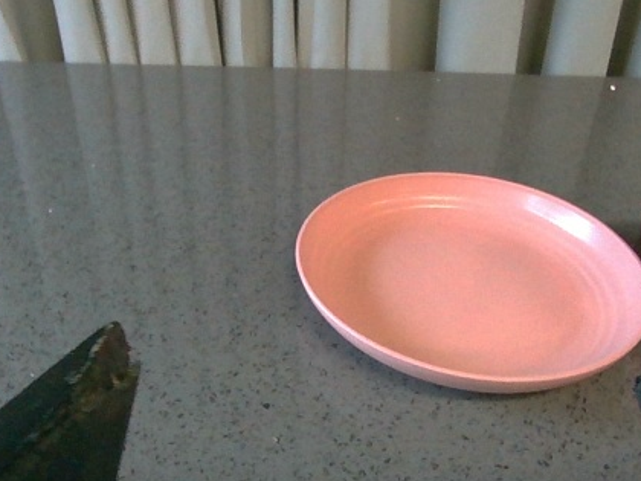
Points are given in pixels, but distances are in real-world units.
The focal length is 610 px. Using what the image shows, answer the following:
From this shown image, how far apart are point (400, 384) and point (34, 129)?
43.7cm

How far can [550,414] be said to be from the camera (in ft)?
0.938

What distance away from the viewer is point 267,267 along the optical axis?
379mm

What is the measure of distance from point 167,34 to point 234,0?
3.63 inches

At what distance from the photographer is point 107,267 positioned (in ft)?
1.238

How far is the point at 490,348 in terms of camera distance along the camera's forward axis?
317 millimetres

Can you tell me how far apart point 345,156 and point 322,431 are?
0.953 feet

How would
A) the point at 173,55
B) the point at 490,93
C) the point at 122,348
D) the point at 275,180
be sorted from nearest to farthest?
the point at 122,348
the point at 275,180
the point at 490,93
the point at 173,55

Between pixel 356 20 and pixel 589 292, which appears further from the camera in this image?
pixel 356 20

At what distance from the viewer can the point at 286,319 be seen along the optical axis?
0.338m

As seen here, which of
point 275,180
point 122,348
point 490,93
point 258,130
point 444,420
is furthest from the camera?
point 490,93

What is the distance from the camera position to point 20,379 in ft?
0.980

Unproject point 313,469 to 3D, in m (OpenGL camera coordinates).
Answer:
(-0.003, -0.095, -0.259)

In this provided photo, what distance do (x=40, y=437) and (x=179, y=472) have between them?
7.84 inches

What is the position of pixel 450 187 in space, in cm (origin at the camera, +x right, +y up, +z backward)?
(9.1, 3.8, -42.5)

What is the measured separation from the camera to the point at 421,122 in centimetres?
59.1

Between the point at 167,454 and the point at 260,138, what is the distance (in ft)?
1.120

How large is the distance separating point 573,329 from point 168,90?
19.27 inches

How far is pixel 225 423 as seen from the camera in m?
0.278

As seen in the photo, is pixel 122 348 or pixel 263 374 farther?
pixel 263 374

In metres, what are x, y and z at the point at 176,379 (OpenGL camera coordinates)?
(-0.070, -0.067, -0.301)

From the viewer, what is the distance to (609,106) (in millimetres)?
636

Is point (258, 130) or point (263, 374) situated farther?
point (258, 130)
